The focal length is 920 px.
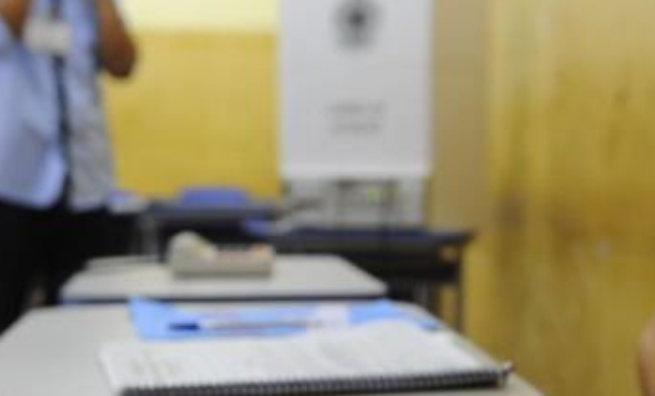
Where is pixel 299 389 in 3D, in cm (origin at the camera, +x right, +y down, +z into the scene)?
(-3, 18, 87)

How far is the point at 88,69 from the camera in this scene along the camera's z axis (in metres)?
2.33

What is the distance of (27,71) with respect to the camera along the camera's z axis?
2248 mm

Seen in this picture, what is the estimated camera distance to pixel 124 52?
93.4 inches

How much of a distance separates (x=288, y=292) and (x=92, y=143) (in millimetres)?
933

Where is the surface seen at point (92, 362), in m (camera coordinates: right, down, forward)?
(-0.26, 0.18, 1.01)

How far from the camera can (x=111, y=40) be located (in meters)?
2.36

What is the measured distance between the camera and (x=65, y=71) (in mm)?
2271

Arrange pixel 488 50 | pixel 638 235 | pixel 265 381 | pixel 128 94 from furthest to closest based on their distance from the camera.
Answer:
pixel 128 94 > pixel 488 50 > pixel 638 235 > pixel 265 381

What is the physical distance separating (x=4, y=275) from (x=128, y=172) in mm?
3520

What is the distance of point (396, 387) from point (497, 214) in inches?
99.0

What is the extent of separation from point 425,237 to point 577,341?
1.65ft

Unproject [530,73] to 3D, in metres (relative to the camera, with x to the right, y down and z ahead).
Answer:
(0.64, -0.40, 2.97)

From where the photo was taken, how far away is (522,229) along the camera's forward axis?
10.0 ft

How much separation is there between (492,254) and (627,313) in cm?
118

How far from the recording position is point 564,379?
2623 millimetres

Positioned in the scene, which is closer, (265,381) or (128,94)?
(265,381)

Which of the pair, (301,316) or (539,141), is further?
(539,141)

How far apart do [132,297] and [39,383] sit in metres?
0.55

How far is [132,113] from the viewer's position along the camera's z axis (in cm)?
560

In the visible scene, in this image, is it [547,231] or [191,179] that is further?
[191,179]

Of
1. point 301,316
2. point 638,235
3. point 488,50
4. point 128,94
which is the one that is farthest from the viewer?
point 128,94

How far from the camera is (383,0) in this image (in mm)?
2784
